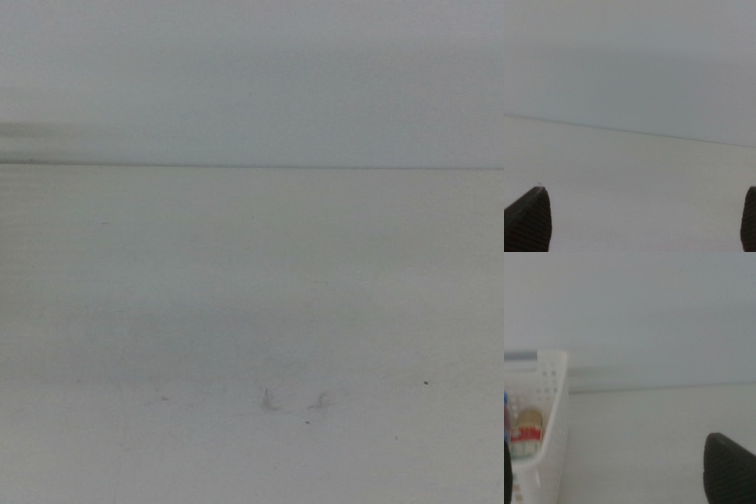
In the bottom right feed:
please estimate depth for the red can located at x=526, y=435 Approximately 452 millimetres
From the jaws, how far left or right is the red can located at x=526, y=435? Left: 105 millimetres
